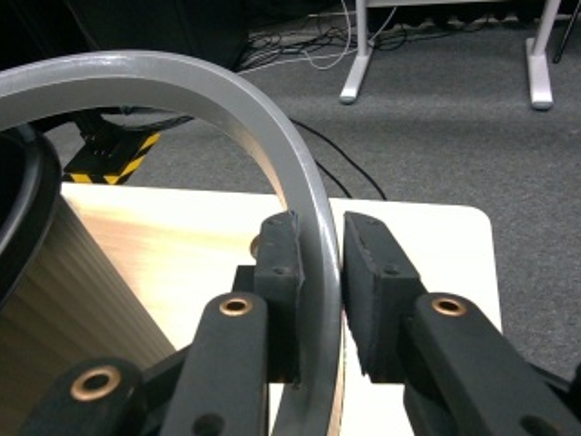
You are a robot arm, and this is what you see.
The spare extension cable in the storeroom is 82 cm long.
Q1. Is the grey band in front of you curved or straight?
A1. Curved

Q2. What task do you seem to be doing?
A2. I seem to be gripping a curved grey band between my gripper fingers, perhaps to move or lift it.

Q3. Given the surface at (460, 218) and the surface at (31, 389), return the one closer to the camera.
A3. the surface at (31, 389)

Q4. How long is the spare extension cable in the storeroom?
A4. The spare extension cable in the storeroom is 82 cm long.

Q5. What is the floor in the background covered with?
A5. The floor is covered with dark grey carpet.

